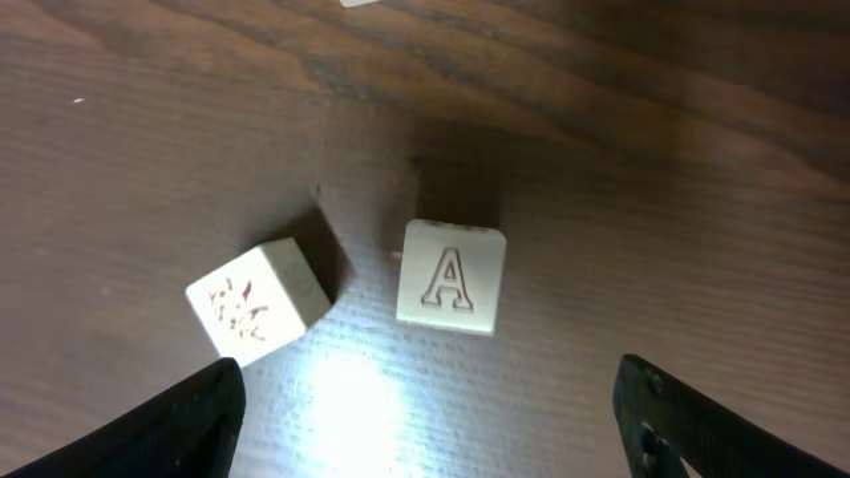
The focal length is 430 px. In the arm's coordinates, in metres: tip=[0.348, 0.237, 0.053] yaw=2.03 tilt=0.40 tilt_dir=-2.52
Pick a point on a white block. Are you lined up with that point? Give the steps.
White block: at (258, 299)
Spot straight below the gripper: (433, 325)
Offset right in the image ≈ -0.052 m
Offset up in the image ≈ 0.014 m
Image right, in the arm's axes = (cos(yaw), sin(yaw)) = (cos(2.03), sin(2.03)) = (-0.443, 0.896)
Image up, in the arm's axes = (-sin(yaw), cos(yaw)) = (-0.896, -0.443)
Move = offset right * image right + offset up * image up = -0.052 * (-0.443, 0.896) + 0.014 * (-0.896, -0.443) = (0.010, -0.053) m
Target = tip + move = (0.348, 0.237) + (0.010, -0.053) = (0.358, 0.184) m
Length of the move = sqrt(0.010^2 + (-0.053)^2) = 0.054 m
Lined up (within 0.02 m)? 0.054 >= 0.02, so no
